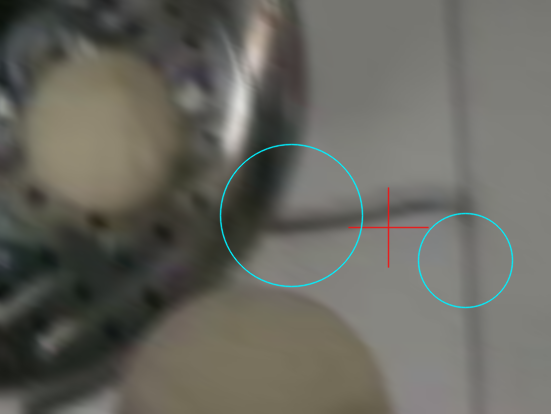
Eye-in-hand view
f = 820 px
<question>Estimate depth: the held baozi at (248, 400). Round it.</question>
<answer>Approximately 22 cm.</answer>
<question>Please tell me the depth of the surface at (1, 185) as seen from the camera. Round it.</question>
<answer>Approximately 38 cm.</answer>
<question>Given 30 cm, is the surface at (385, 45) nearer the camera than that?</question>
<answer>No.</answer>
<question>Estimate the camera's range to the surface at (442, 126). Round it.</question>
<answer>Approximately 64 cm.</answer>
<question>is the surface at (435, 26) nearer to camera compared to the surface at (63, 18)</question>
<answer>No.</answer>
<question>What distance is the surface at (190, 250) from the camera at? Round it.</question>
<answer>Approximately 40 cm.</answer>
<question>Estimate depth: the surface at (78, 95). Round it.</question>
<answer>Approximately 36 cm.</answer>
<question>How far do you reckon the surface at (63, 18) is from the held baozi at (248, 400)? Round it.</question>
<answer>Approximately 26 cm.</answer>
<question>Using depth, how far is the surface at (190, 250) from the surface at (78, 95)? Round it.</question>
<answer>Approximately 9 cm.</answer>
